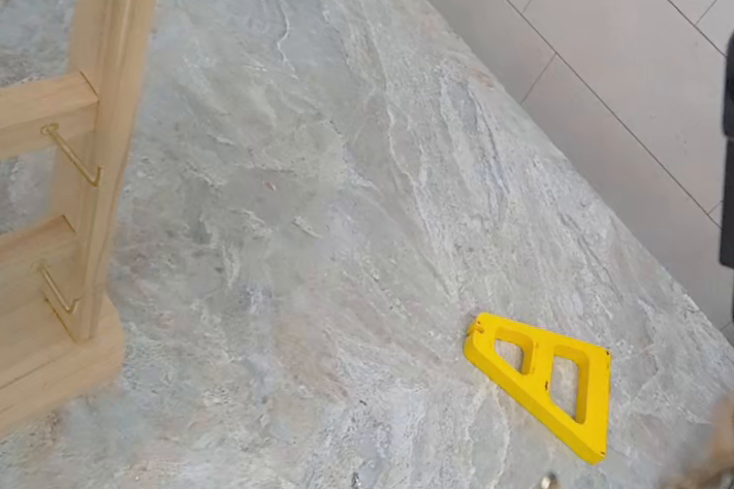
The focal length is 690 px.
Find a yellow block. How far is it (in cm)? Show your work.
Position in the image: (586, 433)
Opposite edges: (492, 315), (607, 416)
Apparent size = sqrt((607 - 492)^2 + (416 - 315)^2) = 153 px
Physical size: about 11.3 cm
Depth = focal length * physical size / apparent size = 690 * 11.3 / 153 = 51.0 cm
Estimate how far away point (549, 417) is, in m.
0.509
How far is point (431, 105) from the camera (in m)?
0.677
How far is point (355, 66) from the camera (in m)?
0.657
